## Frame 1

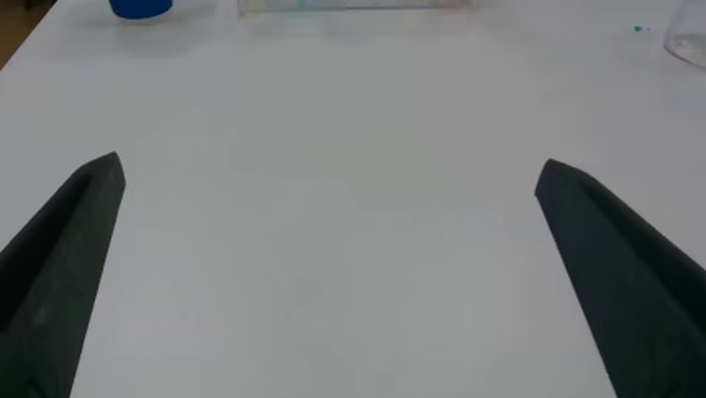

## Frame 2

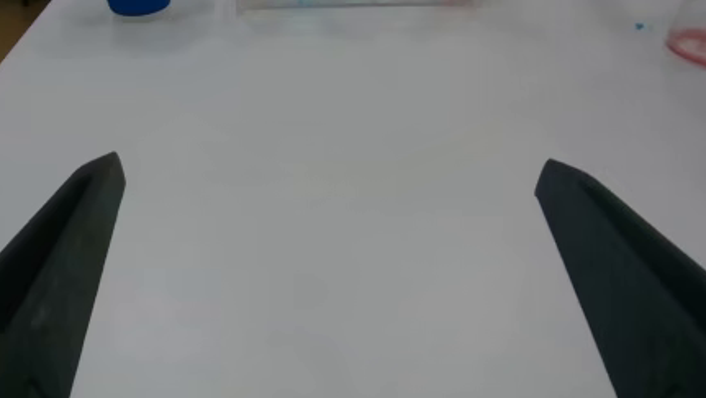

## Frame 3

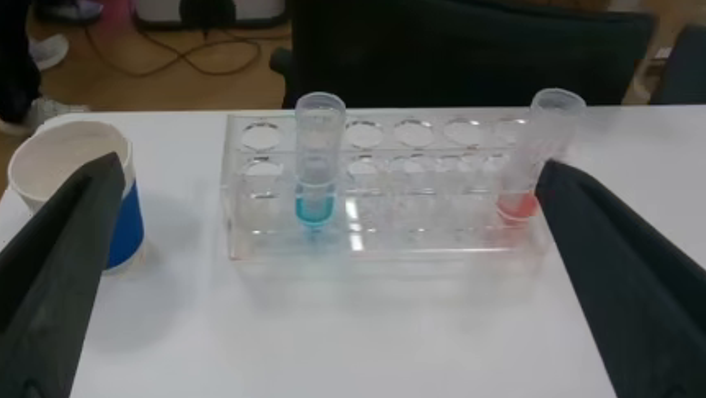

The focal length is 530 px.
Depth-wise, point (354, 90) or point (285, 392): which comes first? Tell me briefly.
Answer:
Point (285, 392) is nearer.
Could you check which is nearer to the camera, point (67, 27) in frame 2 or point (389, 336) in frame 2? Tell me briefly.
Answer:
Point (389, 336) in frame 2, it seems.
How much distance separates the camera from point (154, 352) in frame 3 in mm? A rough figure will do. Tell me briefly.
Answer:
327mm, roughly.
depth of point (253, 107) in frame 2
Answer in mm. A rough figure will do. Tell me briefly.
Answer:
The depth is 384mm.
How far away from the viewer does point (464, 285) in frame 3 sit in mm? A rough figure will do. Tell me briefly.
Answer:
384mm.
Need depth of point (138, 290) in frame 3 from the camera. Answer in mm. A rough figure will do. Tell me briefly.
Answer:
It's about 354mm away.
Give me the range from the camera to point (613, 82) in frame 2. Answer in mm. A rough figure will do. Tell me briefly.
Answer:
That's 433mm.
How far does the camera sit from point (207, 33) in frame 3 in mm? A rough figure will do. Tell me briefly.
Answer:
Estimated at 1891mm.
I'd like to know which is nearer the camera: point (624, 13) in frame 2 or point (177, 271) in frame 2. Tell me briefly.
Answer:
That would be point (177, 271) in frame 2.
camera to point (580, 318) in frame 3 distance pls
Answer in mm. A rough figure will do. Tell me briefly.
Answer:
About 376mm.
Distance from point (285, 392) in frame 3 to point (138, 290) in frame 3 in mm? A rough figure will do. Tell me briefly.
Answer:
Roughly 126mm in a straight line.
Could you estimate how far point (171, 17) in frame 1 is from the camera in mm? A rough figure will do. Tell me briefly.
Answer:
Roughly 489mm.
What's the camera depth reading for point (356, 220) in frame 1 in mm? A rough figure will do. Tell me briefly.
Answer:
312mm, roughly.
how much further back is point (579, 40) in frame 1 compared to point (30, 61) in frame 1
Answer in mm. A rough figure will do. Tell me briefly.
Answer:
Point (579, 40) in frame 1 sits 70mm further back.
